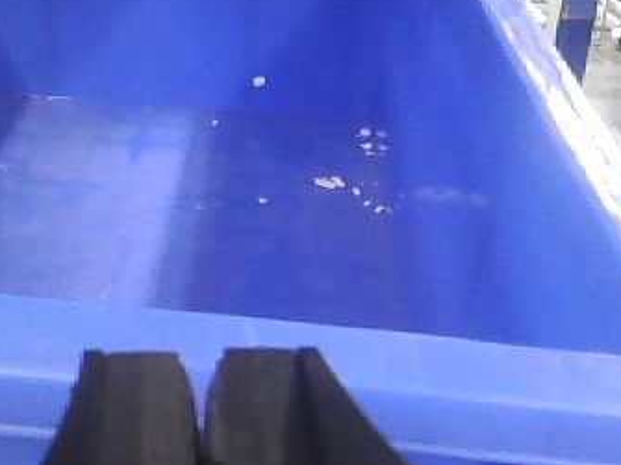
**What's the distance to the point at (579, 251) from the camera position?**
0.245 meters

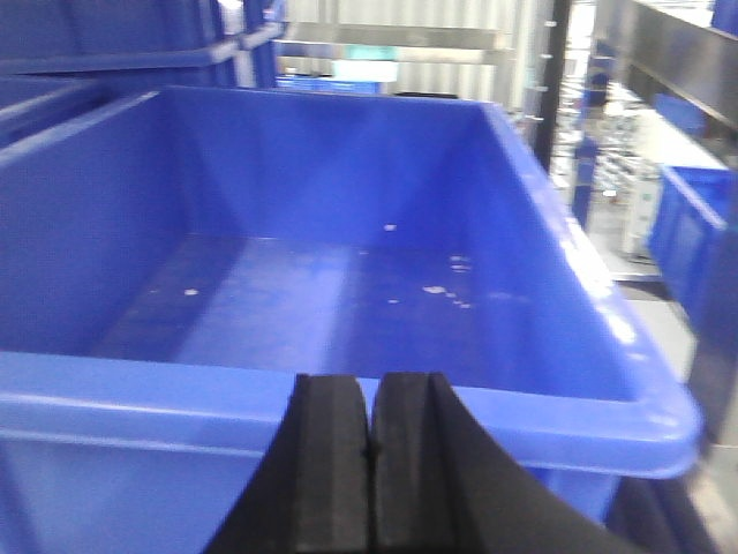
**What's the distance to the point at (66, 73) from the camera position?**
0.601 meters

